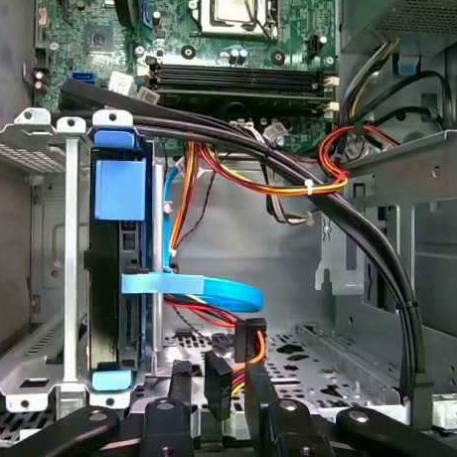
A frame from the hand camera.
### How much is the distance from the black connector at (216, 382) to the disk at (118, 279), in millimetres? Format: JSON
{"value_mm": 61}

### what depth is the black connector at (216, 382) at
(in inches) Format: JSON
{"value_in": 6.2}

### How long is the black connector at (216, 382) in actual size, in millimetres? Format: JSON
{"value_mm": 27}

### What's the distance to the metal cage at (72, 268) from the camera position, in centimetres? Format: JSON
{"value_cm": 17.3}

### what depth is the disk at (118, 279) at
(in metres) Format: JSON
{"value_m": 0.176}

